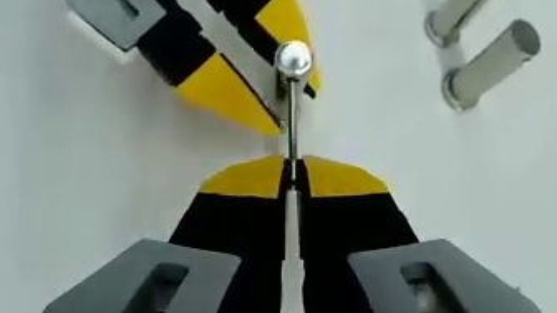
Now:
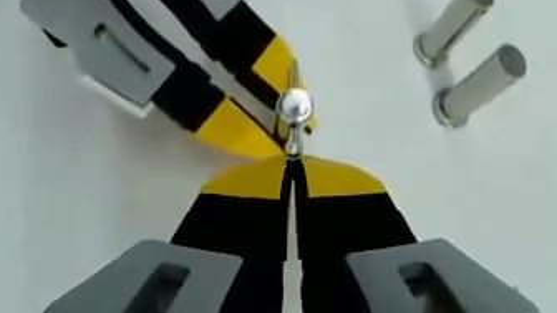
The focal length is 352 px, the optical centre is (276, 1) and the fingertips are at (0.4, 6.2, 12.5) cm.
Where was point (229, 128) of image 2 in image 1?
[217, 86]
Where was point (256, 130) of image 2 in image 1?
[248, 95]
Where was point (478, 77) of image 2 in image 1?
[489, 55]
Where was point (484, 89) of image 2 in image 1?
[495, 68]
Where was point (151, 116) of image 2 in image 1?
[135, 64]
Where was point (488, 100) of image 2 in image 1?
[499, 80]
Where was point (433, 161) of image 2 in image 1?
[439, 144]
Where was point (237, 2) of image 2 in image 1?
out of view
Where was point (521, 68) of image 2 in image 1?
[534, 46]
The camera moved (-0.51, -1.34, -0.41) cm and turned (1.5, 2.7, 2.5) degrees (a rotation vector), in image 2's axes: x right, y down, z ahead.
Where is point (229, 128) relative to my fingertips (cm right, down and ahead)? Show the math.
In image 1: (217, 86)
Lens distortion: too large to triangulate
Estimated depth ≈ 13.2 cm
Right of the camera ≈ -1.8 cm
Down from the camera ≈ 5.0 cm
Offset = (right, down, depth) − fingertips = (-1.8, 5.0, 13.2) − (0.4, 6.2, 12.5) = (-2.2, -1.2, 0.7) cm
If I closed now, would that point be between the fingertips? maybe
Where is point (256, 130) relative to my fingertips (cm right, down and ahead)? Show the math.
In image 1: (248, 95)
Lens distortion: too large to triangulate
Estimated depth ≈ 13.6 cm
Right of the camera ≈ -0.8 cm
Down from the camera ≈ 5.2 cm
Offset = (right, down, depth) − fingertips = (-0.8, 5.2, 13.6) − (0.4, 6.2, 12.5) = (-1.2, -1.0, 1.1) cm
If I closed now, would that point be between the fingertips? maybe
